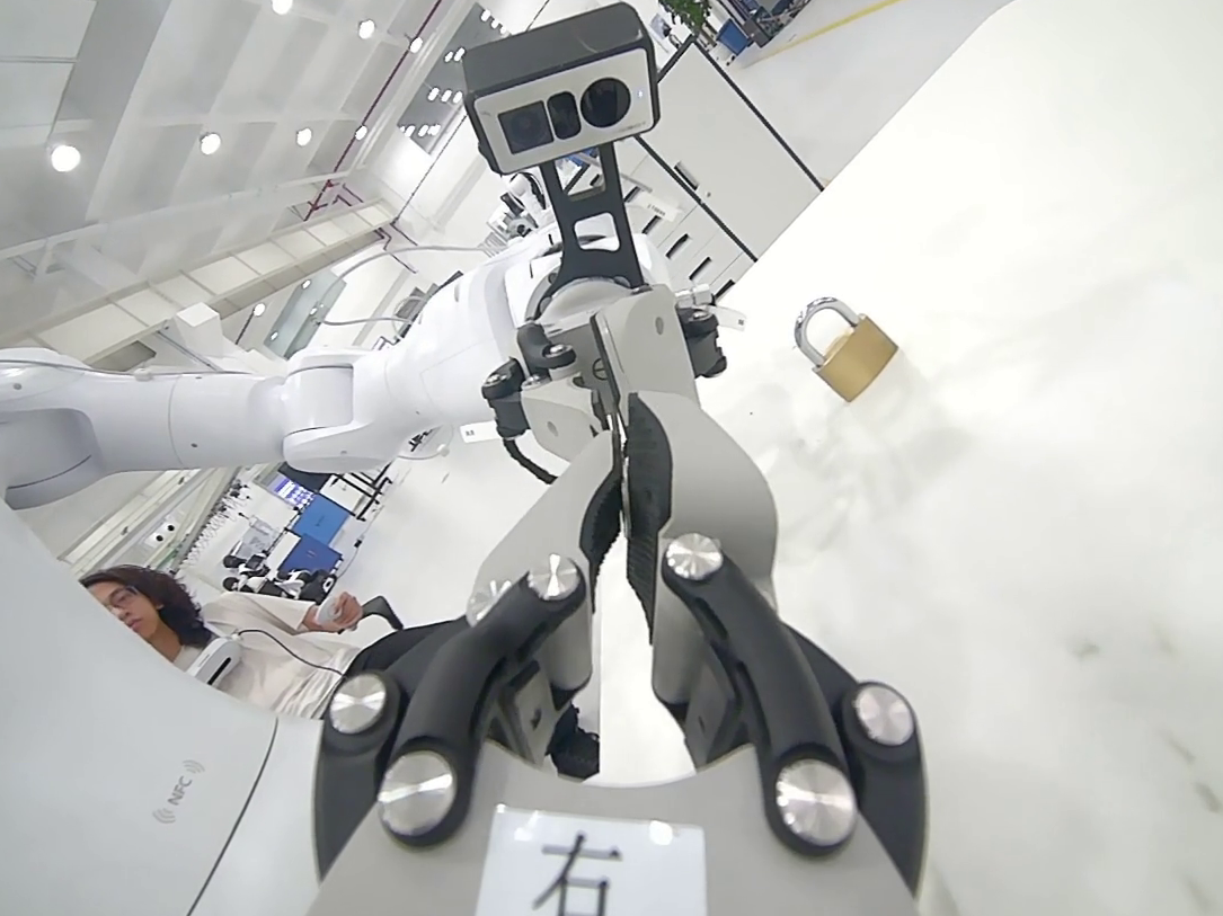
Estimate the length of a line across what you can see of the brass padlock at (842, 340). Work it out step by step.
Real size: about 4.0 cm
Opposite edges: (816, 367), (866, 317)
Size in pixels = sqrt((866 - 816)^2 + (367 - 317)^2) = 71 px
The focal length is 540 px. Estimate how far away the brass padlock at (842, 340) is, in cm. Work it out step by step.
Distance = focal length * real size / size in pixels = 540 * 4.0 / 71 = 30.4 cm
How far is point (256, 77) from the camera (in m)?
4.38
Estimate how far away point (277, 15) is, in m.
4.08
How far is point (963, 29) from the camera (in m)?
2.28
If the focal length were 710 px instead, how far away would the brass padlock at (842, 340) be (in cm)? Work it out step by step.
Distance = focal length * real size / size in pixels = 710 * 4.0 / 71 = 40.0 cm
